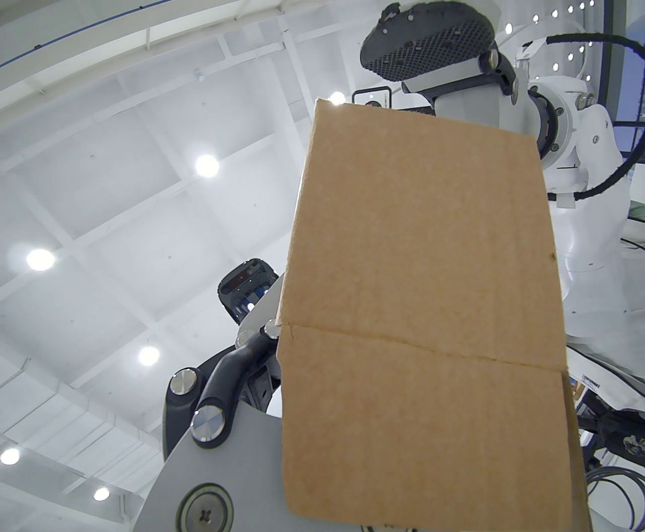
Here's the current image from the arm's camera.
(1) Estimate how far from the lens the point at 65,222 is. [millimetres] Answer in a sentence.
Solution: The depth of the point at 65,222 is 3166 mm.
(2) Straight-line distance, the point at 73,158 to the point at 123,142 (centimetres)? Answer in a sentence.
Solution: Measured point to point, the point at 73,158 and the point at 123,142 are 64.5 cm apart.
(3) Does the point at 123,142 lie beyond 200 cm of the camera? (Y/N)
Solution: Y
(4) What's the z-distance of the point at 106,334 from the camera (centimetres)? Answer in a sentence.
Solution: Measured from the camera, the point at 106,334 is 397.9 cm away.
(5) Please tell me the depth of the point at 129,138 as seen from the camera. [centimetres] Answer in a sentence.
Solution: Seen from the camera, the point at 129,138 lies at a depth of 310.7 cm.
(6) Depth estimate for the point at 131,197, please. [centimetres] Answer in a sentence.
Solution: From the lens, the point at 131,197 is about 338.0 cm away.
